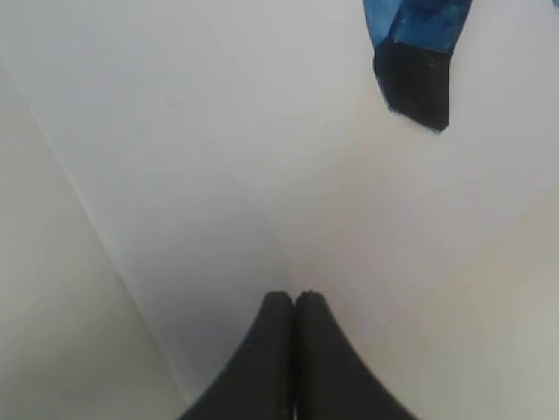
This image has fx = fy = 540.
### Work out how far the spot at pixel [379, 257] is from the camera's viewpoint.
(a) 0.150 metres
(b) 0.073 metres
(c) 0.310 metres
a

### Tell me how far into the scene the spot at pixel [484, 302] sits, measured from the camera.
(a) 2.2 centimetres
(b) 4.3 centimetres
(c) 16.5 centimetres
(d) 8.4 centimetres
c

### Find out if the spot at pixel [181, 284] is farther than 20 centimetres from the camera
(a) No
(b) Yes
a

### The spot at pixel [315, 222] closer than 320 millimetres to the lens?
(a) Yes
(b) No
a

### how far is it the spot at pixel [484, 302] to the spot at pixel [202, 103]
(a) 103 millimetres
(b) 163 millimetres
a

